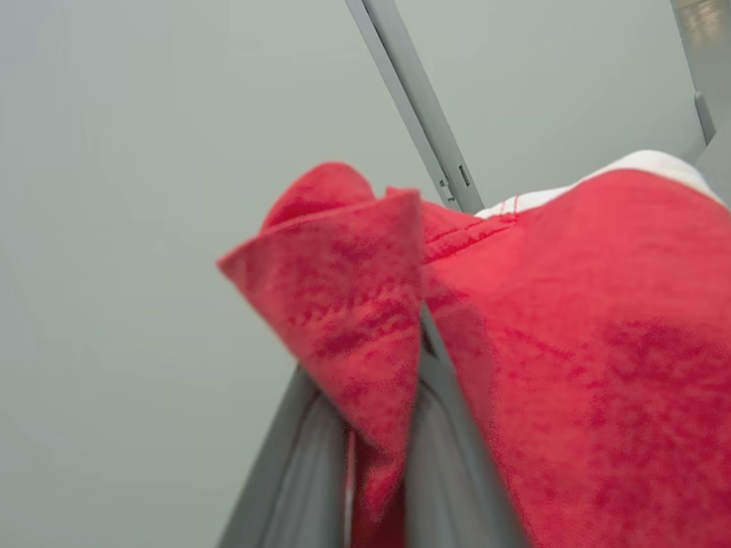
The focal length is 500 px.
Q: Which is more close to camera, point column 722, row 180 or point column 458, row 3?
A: It looks like point column 722, row 180 is nearer.
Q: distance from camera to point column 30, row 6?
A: Approximately 40.6 centimeters.
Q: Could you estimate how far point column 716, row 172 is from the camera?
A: Close to 65.9 centimeters.
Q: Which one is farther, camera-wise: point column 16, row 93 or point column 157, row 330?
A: That's point column 157, row 330.
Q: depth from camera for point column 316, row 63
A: Approximately 60.0 centimeters.
